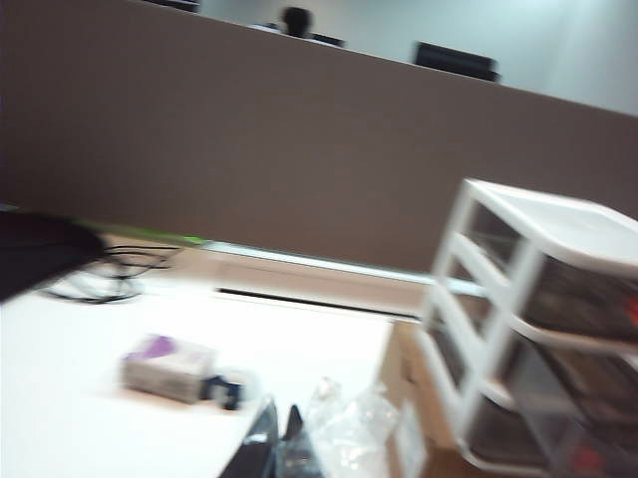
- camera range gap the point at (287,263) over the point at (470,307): 16.6 inches
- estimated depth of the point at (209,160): 25.4 inches
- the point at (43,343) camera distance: 18.5 inches
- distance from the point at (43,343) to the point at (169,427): 7.1 inches
